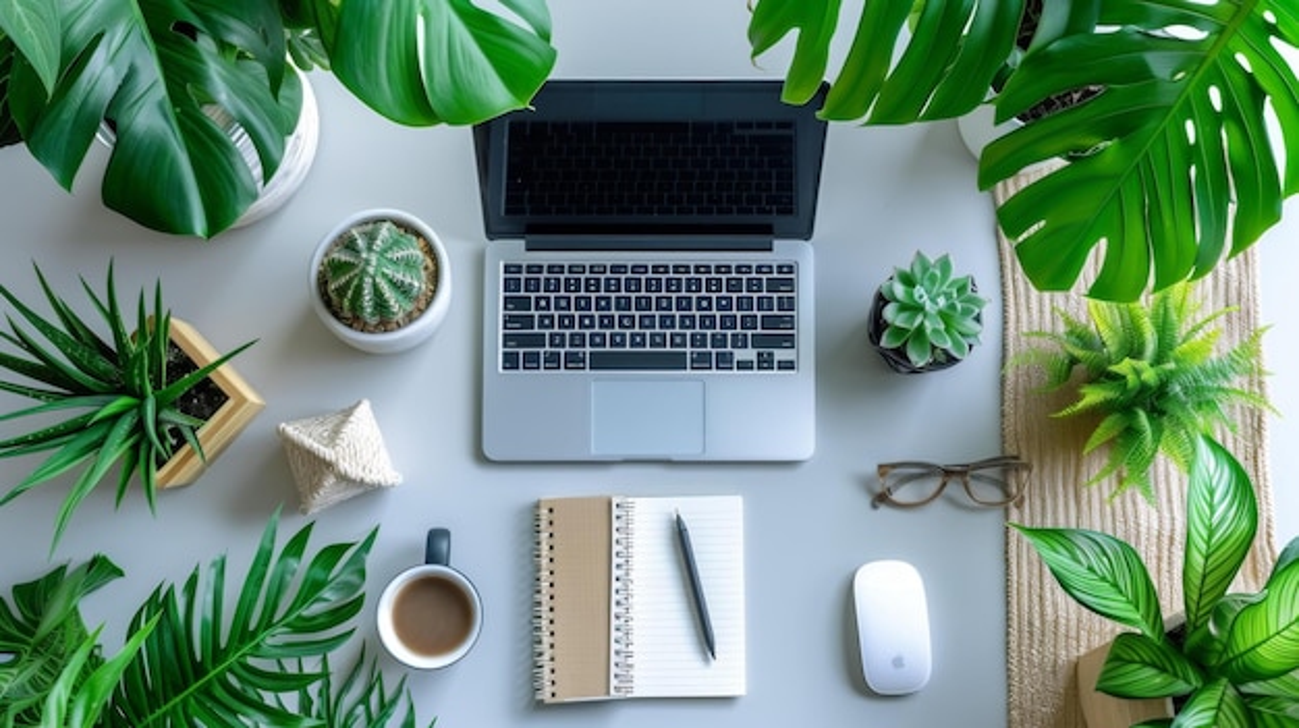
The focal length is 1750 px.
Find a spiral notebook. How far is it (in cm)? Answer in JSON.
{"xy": [638, 598], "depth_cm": 154.6}
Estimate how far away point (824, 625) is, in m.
1.55
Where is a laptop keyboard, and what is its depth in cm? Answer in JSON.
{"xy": [648, 316], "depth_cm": 157.8}
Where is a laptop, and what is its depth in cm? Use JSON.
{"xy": [648, 272], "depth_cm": 158.2}
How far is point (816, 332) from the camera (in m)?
1.59
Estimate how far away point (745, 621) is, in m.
1.55
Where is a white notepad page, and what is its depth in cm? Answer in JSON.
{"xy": [671, 600], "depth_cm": 154.7}
